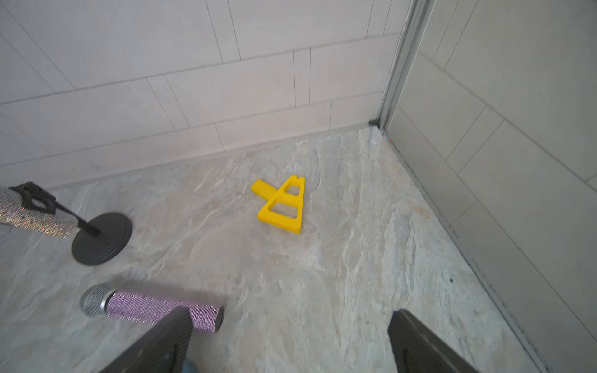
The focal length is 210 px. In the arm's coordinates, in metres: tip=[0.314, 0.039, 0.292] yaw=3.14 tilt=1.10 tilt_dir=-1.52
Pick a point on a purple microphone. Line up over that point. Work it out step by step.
Purple microphone: pixel (123, 305)
Going straight down, the gripper lands at: (311, 349)
Error right in the picture ≈ -0.329 m
Error up in the picture ≈ 0.059 m
Picture right, in the arm's axes = (cos(yaw), sin(yaw)) = (cos(3.14), sin(3.14)) = (-1.000, 0.002)
Picture up, in the arm's axes = (-sin(yaw), cos(yaw)) = (-0.002, -1.000)
Move = error right × picture right + error up × picture up = -0.329 × (-1.000, 0.002) + 0.059 × (-0.002, -1.000) = (0.329, -0.060) m
New position = tip + move = (0.314, 0.039) + (0.329, -0.060) = (0.643, -0.021) m
Length of the move = √(0.329² + (-0.060)²) = 0.334 m
Lined up already (within 0.02 m)? 0.334 ≥ 0.02, so no
